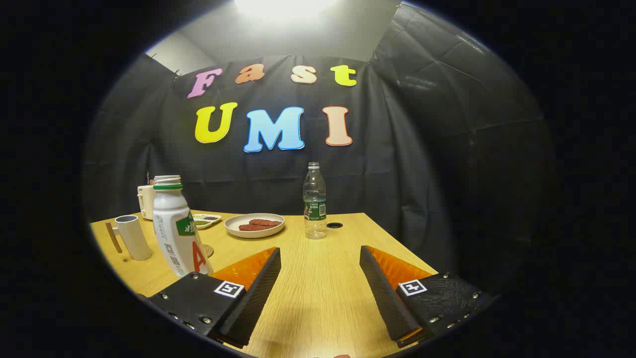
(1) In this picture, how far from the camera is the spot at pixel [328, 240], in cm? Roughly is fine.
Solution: 38cm
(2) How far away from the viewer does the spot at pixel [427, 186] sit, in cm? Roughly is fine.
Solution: 62cm
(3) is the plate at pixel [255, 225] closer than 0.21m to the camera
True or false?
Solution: False
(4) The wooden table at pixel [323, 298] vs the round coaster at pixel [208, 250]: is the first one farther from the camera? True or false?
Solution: False
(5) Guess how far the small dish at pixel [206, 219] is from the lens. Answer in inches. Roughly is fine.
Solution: 19in
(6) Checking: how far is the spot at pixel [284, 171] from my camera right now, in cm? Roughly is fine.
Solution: 84cm
